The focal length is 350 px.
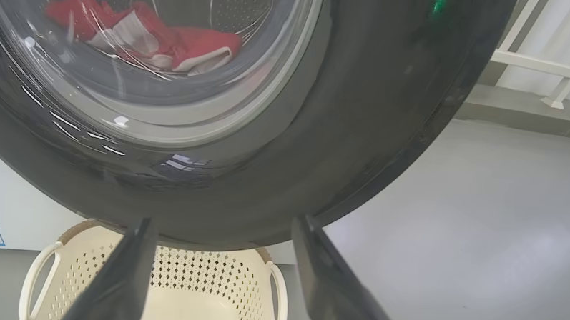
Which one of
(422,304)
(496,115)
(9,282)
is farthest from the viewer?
(496,115)

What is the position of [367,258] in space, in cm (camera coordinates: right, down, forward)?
(16.1, 19.9, 73.0)

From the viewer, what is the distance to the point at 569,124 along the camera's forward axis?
1517 mm

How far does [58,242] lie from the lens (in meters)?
0.40

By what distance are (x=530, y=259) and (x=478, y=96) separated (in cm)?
78.3

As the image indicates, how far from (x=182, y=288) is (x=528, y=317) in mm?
661

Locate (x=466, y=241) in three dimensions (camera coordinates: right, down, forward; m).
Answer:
(0.403, 0.187, 0.857)

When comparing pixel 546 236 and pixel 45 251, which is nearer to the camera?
pixel 45 251

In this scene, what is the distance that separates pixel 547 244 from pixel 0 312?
1148 millimetres

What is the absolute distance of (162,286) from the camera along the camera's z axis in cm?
54.2

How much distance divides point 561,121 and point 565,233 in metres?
0.71

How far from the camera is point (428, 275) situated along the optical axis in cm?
74.0

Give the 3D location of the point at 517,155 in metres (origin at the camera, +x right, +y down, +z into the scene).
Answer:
(0.745, -0.013, 1.260)

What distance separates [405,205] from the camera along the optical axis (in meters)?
0.90

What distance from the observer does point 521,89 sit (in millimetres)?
1691

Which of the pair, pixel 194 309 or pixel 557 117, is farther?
pixel 557 117

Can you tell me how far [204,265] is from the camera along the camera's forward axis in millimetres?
533

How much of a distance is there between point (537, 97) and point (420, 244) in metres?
1.21

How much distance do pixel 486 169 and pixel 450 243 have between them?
1.348ft

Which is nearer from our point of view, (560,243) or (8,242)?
(8,242)

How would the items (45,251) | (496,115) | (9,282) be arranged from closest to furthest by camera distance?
(45,251)
(9,282)
(496,115)

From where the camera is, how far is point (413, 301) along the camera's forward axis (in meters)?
0.68

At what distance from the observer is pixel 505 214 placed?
984 mm
